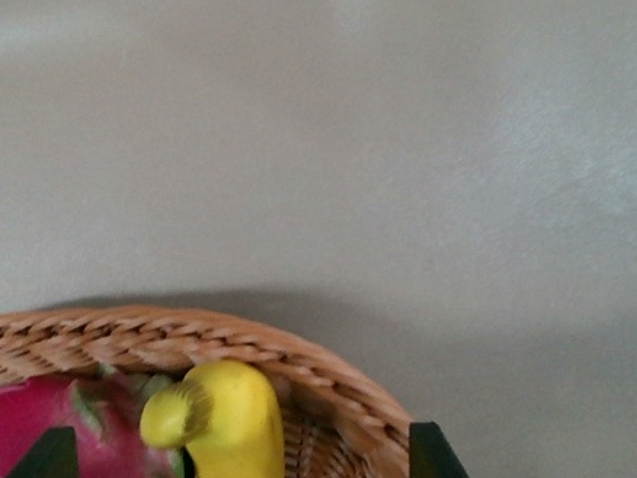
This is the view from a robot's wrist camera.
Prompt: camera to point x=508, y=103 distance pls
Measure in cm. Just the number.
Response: 27.5

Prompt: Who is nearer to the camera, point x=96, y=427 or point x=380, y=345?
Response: point x=96, y=427

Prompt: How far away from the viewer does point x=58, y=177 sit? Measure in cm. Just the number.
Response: 28.7

